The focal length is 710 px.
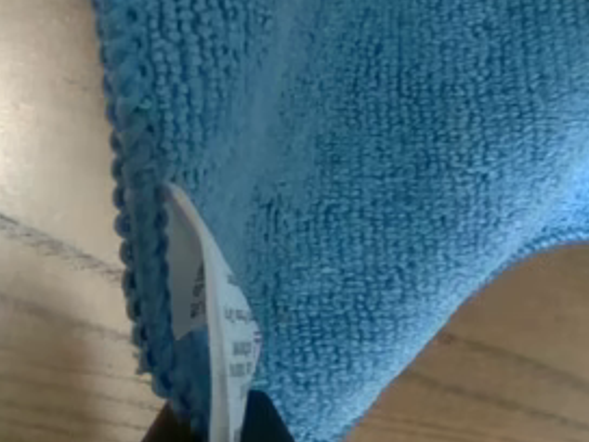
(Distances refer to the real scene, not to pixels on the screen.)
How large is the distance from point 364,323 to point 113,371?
6.1 centimetres

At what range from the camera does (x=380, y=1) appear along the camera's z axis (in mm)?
137

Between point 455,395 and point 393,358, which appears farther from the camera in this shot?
point 455,395

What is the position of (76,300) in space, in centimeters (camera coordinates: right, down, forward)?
(-4.9, 1.8, 15.6)

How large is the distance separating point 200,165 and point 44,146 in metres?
0.033

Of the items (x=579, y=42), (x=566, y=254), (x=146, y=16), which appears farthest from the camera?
(x=566, y=254)

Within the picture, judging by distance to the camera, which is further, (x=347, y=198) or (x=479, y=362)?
(x=479, y=362)

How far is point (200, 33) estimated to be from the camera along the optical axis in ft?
0.411

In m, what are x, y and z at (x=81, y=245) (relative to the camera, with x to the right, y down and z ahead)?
(-0.047, 0.005, 0.150)

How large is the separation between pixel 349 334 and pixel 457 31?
6.6 centimetres

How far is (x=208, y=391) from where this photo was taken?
81mm

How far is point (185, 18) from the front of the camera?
123 millimetres

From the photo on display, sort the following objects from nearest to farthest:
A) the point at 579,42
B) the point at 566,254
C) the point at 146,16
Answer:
the point at 146,16, the point at 579,42, the point at 566,254

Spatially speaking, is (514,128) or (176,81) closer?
(176,81)

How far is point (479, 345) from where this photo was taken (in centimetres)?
18.6

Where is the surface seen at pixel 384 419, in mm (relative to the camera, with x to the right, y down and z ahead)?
(23, 51, 191)

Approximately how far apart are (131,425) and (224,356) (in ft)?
0.340

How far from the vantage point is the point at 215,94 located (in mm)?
131

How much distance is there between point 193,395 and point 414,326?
8.4 centimetres

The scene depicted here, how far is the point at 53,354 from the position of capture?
0.161 m

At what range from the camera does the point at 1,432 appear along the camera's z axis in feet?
0.551

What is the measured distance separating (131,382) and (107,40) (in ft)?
0.283

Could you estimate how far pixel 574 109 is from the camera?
5.84 inches
